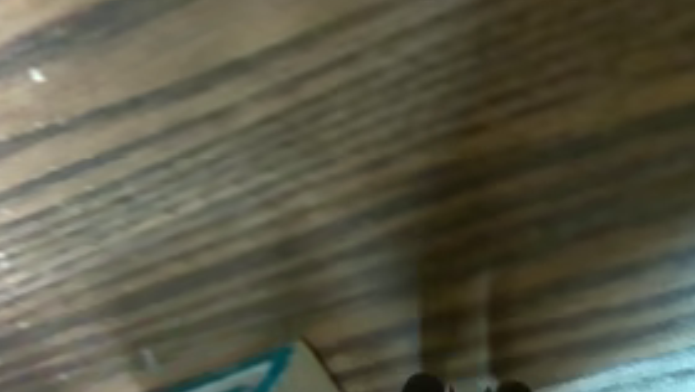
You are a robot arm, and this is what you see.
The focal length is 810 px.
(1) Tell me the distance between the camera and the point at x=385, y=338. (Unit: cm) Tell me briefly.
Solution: 10.5 cm from the camera.
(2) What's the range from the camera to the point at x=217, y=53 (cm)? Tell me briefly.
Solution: 9.4 cm.
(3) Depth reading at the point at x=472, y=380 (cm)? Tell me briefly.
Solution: Its depth is about 10.4 cm.
